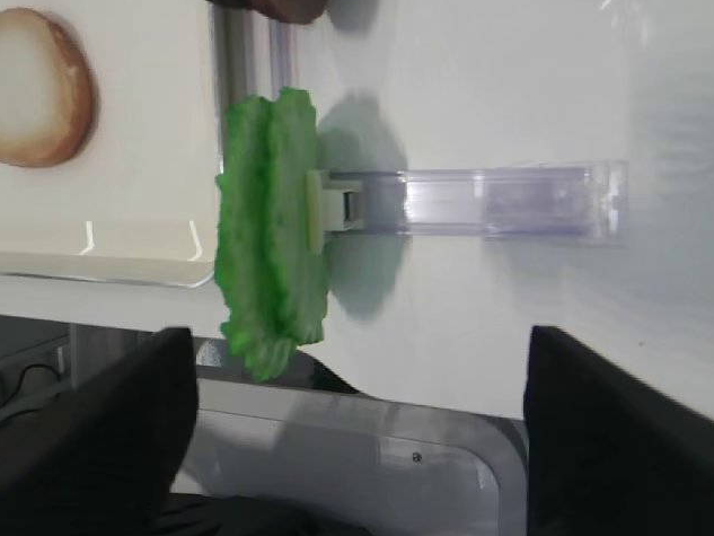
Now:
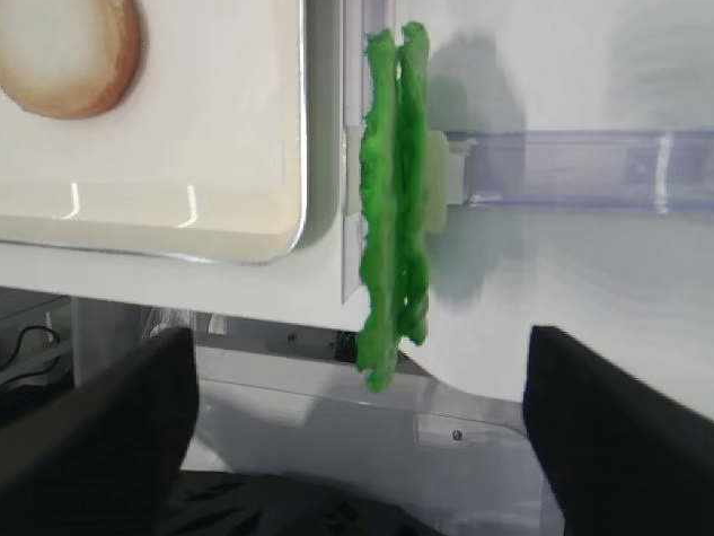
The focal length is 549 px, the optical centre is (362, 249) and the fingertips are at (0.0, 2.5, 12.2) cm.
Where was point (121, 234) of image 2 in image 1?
[77, 264]
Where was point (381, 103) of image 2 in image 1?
[232, 150]
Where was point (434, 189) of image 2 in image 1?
[313, 218]
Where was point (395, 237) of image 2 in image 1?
[254, 252]
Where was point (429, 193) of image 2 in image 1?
[286, 219]
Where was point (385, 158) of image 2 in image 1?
[230, 190]
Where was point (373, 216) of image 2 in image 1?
[222, 233]
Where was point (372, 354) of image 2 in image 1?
[238, 346]
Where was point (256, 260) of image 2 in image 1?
[188, 283]
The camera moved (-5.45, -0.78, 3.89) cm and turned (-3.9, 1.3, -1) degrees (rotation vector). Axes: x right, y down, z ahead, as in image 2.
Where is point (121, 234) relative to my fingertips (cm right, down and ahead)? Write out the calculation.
Match in image 1: (77, 264)
Lens distortion: small
Without the rotation = (77, 264) rotated by (3.9, -1.3, 1) degrees = (61, 221)
Disparity in x = 61 - 121 = -60 px
Pixels from centre = 61 - 362 = -301 px
Depth = (focal length · move right - pixels from centre · move ahead) / disparity = (549 · (-5.45) - (-301) · 3.89) / (-60) = (-2992.05 - (-1170.89)) / (-60) = -1821.16 / (-60) = 30.4 cm
Right of the camera = (x - centre x) · depth / focal length = (121 - 362) · 30.4 / 549 = -13.3 cm
Down from the camera = (y - centre y) · depth / focal length = (234 - 249) · 30.4 / 549 = -0.8 cm
Offset = (right, down, depth) - fingertips = (-13.3, -0.8, 30.4) - (0.0, 2.5, 12.2) = (-13.3, -3.3, 18.2) cm
Between the fingers? no
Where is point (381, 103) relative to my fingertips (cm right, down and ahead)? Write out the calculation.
Match in image 1: (232, 150)
Lens distortion: small
Without the rotation = (232, 150) rotated by (3.9, -1.3, 1) degrees = (219, 108)
Disparity in x = 219 - 381 = -162 px
Pixels from centre = 219 - 362 = -143 px
Depth = (focal length · move right - pixels from centre · move ahead) / disparity = (549 · (-5.45) - (-143) · 3.89) / (-162) = (-2992.05 - (-556.27)) / (-162) = -2435.78 / (-162) = 15.0 cm
Right of the camera = (x - centre x) · depth / focal length = (381 - 362) · 15.0 / 549 = 0.5 cm
Down from the camera = (y - centre y) · depth / focal length = (103 - 249) · 15.0 / 549 = -4.0 cm
Offset = (right, down, depth) - fingertips = (0.5, -4.0, 15.0) - (0.0, 2.5, 12.2) = (0.5, -6.5, 2.8) cm
Between the fingers? no
